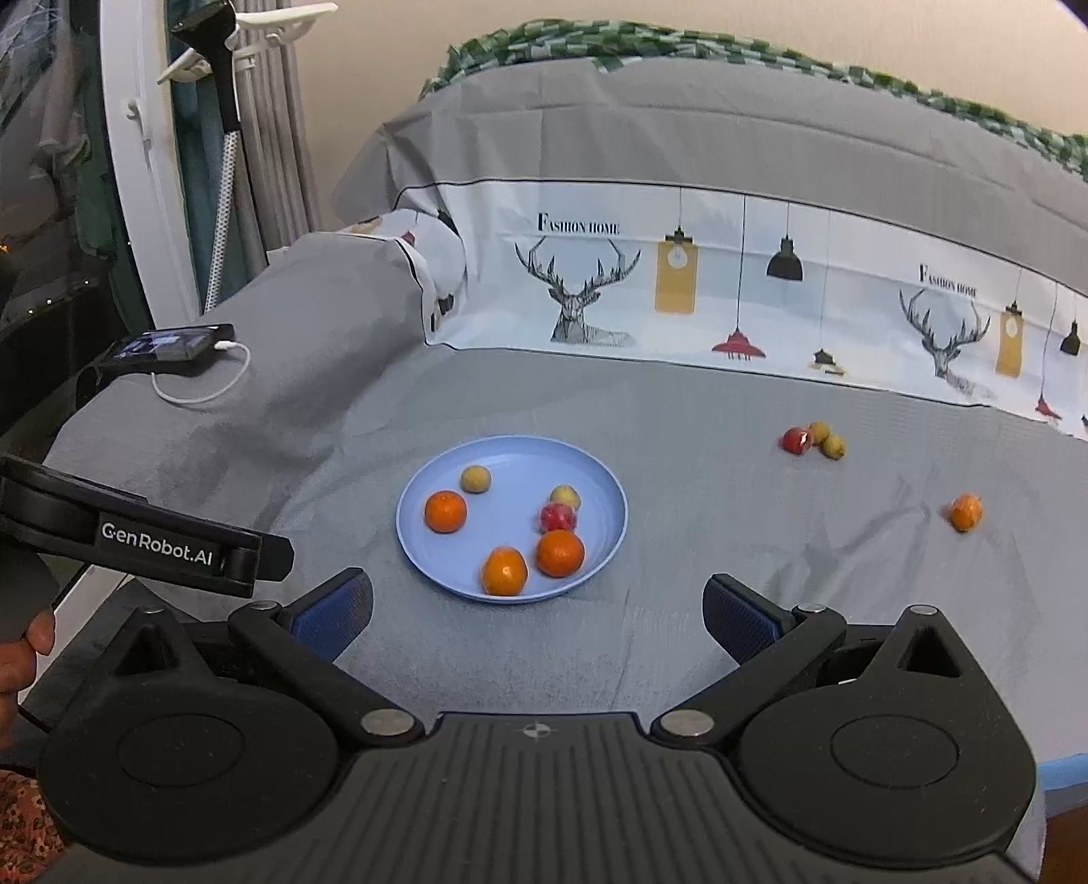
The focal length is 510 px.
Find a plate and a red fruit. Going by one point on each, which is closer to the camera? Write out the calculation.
Plate: pixel (527, 468), depth ~ 49.6 cm
Red fruit: pixel (557, 517), depth ~ 42.2 cm
Comparison: 42.2 < 49.6
Answer: red fruit
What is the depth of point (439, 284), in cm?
71.4
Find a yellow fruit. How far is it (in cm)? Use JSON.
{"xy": [474, 480], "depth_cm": 46.9}
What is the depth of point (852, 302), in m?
0.646
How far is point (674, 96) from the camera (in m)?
0.602
